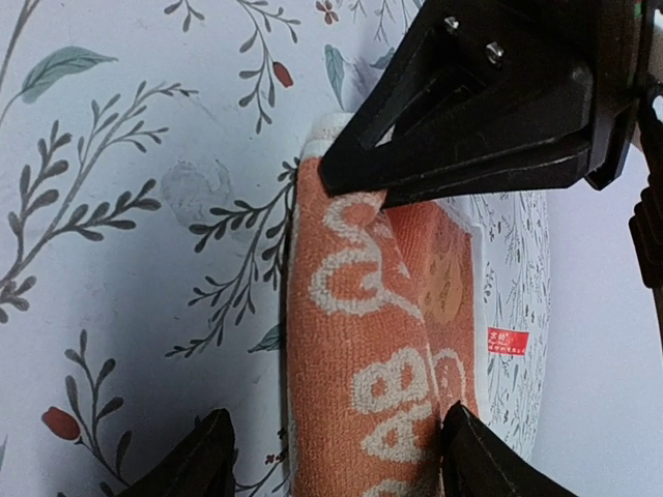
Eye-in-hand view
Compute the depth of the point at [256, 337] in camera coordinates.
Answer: About 4in.
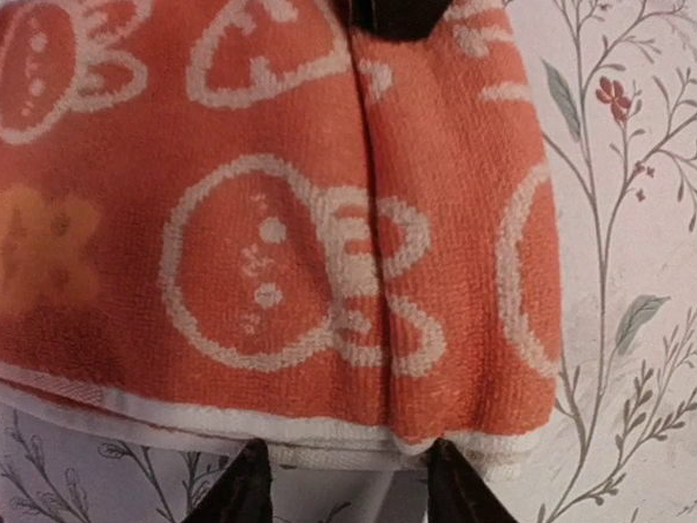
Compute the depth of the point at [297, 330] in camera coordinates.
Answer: About 3in.
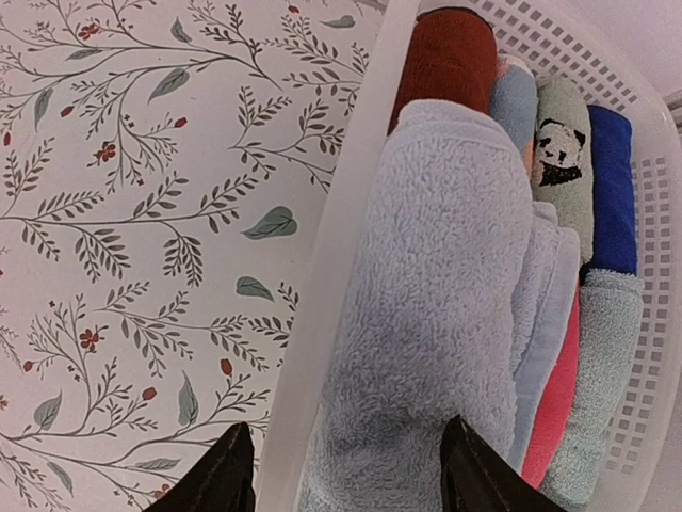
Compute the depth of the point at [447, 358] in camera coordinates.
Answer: About 4in.
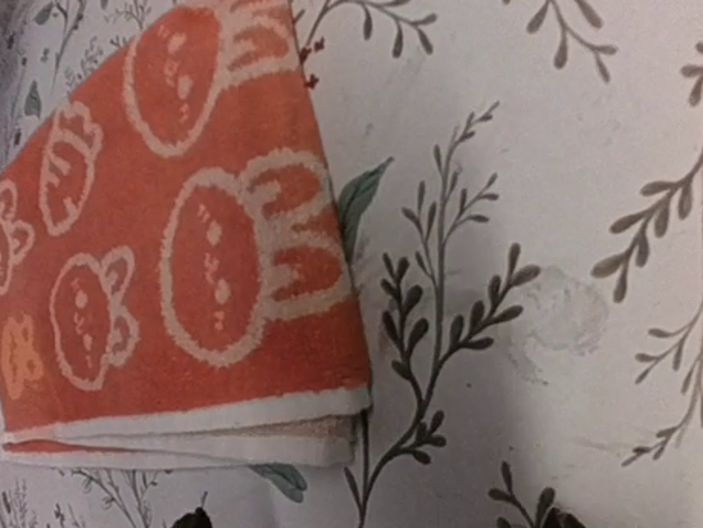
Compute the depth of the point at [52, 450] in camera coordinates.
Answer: About 8in.
